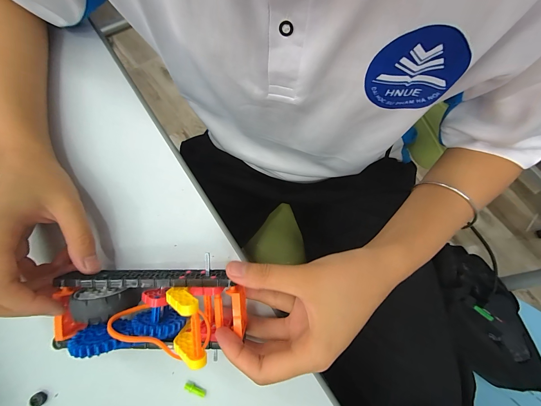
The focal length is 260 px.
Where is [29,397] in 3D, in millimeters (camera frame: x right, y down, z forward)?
(-202, 163, 215)

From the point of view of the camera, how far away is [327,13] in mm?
176

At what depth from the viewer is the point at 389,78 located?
0.656 feet

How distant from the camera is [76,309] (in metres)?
0.193

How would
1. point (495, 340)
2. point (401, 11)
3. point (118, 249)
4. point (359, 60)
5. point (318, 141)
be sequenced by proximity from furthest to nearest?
1. point (495, 340)
2. point (318, 141)
3. point (118, 249)
4. point (359, 60)
5. point (401, 11)

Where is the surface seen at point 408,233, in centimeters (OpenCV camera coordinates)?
(10.9, 2.4, 20.4)

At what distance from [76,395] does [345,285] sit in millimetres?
245

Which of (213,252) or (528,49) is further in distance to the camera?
(213,252)

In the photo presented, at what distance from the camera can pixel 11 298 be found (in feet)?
0.575

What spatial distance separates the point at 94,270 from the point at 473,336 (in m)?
0.580

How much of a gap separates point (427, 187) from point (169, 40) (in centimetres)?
28.9

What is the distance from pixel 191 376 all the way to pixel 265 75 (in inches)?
10.75

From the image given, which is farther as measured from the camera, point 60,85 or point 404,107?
point 60,85

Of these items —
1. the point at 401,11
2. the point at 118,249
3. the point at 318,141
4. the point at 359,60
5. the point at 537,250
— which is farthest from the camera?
the point at 537,250

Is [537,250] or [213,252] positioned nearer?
[213,252]

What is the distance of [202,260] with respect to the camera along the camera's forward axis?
0.251 metres

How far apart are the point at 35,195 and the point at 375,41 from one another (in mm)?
286

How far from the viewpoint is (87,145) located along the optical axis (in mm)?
278

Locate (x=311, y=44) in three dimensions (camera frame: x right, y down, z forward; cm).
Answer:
(3.2, -12.2, 19.8)

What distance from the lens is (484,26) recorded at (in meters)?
0.159

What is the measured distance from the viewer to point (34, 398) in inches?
8.35

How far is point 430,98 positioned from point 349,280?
0.160 metres

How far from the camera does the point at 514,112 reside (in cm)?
21.8
